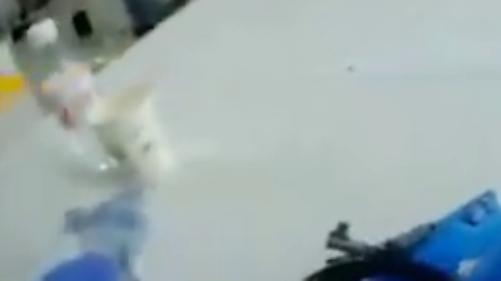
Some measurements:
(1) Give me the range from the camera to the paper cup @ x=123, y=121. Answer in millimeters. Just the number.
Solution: 361
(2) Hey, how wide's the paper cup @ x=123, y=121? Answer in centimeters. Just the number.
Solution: 5.6
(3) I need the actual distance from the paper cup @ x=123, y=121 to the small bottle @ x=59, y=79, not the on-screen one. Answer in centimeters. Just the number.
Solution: 9.6
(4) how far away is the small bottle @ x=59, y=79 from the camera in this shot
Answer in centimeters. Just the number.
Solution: 38.9
